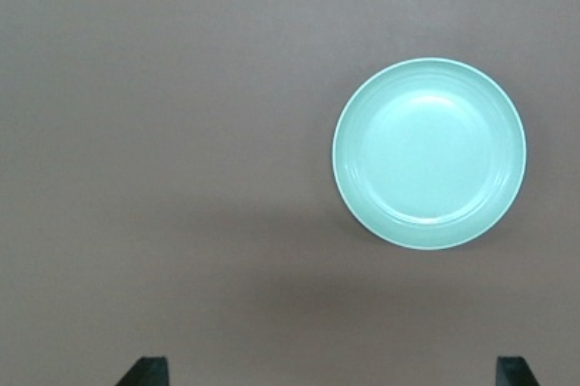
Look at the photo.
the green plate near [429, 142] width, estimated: 8 inches
